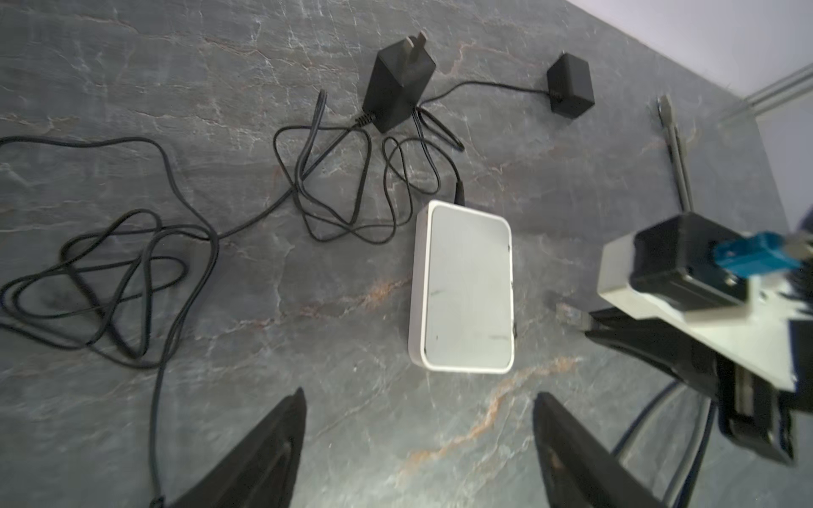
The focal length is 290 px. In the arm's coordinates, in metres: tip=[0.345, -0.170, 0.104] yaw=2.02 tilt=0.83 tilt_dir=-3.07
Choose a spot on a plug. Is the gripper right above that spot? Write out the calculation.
Plug: at (405, 66)
Going straight down, the gripper lands at: (352, 381)
Gap right in the image ~ 0.013 m
Gap up in the image ~ 0.178 m
Image right, in the arm's axes = (cos(yaw), sin(yaw)) = (cos(2.02), sin(2.02)) = (-0.434, 0.901)
Image up, in the arm's axes = (-sin(yaw), cos(yaw)) = (-0.901, -0.434)
Move = gap right * image right + gap up * image up = 0.013 * (-0.434, 0.901) + 0.178 * (-0.901, -0.434) = (-0.166, -0.066) m
Goal = tip + move = (0.345, -0.170) + (-0.166, -0.066) = (0.179, -0.236) m
Length of the move = sqrt((-0.166)**2 + (-0.066)**2) = 0.179 m
Lined up (within 0.02 m)? 0.179 >= 0.02, so no
